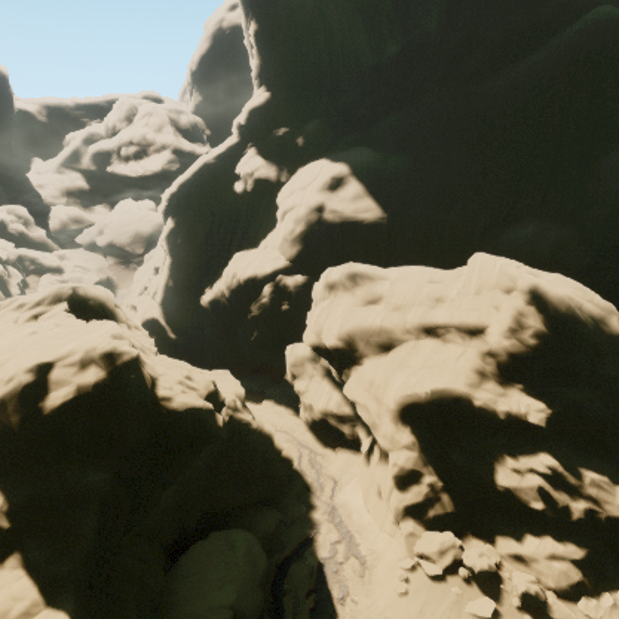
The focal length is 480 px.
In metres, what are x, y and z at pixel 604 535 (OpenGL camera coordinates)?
(11.42, -8.95, -19.48)

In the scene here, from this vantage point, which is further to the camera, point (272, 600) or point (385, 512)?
point (385, 512)

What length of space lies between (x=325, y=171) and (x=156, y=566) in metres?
30.1

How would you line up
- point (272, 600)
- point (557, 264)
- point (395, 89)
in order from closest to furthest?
point (272, 600)
point (557, 264)
point (395, 89)

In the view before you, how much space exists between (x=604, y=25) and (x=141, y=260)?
205ft

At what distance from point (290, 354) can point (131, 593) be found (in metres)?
21.1

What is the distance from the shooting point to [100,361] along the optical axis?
13.0 meters

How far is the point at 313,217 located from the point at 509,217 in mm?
13292

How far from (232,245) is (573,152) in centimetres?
2644

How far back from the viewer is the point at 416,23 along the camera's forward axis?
1648 inches

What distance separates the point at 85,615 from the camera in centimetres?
1089

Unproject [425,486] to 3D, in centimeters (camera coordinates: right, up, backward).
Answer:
(477, -752, -2016)

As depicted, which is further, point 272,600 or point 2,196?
point 2,196

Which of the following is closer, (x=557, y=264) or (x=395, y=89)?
(x=557, y=264)

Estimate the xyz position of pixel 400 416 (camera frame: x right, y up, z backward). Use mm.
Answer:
(3962, -4921, -21758)

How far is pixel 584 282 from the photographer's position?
31560 millimetres

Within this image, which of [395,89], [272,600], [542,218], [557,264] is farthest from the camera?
[395,89]

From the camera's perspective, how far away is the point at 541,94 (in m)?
36.4

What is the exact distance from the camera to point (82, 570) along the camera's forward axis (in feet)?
38.2

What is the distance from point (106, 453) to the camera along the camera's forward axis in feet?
42.7

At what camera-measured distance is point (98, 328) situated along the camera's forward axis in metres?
14.2

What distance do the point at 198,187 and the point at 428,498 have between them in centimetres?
3546

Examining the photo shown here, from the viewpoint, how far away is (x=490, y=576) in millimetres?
18028
